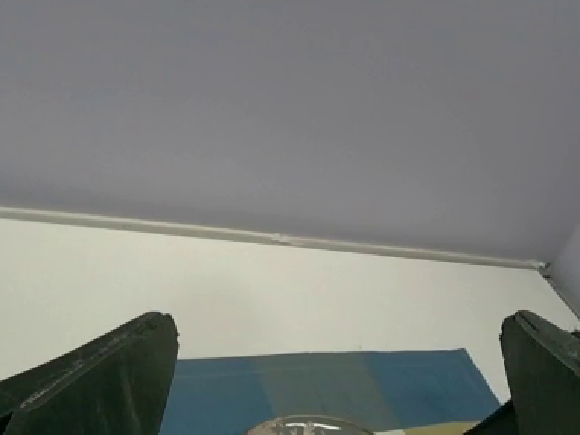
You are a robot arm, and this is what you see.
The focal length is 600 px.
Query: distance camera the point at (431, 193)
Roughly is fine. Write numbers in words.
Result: ninety centimetres
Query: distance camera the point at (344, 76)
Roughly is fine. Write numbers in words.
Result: seventy-five centimetres
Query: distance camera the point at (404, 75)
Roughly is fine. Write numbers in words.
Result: seventy-seven centimetres
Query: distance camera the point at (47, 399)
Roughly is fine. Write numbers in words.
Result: nine centimetres
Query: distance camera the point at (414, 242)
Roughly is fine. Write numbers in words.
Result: ninety-six centimetres
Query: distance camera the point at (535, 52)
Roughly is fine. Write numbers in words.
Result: seventy-nine centimetres
